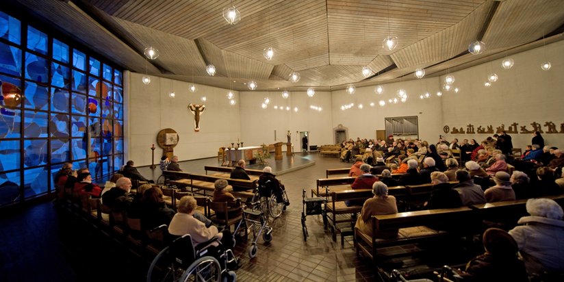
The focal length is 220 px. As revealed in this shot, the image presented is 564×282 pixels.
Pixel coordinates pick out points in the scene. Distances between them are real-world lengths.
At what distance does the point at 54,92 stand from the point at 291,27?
24.1ft

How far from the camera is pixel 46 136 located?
6164 mm

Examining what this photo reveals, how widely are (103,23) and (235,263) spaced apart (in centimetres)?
845

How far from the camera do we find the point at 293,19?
639cm

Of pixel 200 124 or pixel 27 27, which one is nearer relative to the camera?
pixel 27 27

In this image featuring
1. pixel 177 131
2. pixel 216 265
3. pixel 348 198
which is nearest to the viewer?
pixel 216 265

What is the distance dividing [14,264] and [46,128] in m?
4.98

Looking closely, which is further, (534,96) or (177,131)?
(177,131)

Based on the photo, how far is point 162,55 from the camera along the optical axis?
8.77 meters

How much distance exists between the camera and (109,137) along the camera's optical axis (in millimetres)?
9523

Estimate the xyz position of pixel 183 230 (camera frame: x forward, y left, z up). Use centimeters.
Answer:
(215, 97, -88)

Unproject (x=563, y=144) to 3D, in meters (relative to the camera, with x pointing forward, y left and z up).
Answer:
(8.26, -10.62, -0.12)

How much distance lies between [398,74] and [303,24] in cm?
915

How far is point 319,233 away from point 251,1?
5360mm

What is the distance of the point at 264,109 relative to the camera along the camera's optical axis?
1819cm

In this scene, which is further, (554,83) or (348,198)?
(554,83)

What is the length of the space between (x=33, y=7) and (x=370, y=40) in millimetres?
9504

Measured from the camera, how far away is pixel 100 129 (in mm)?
8883

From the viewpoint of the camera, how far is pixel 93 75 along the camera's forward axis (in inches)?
332

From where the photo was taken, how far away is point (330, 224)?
12.5ft

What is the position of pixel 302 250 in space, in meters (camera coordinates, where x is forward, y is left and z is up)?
(3.07, -0.29, -1.54)

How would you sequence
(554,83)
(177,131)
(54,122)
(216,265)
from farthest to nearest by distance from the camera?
(177,131)
(554,83)
(54,122)
(216,265)

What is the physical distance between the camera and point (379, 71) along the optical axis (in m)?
13.0
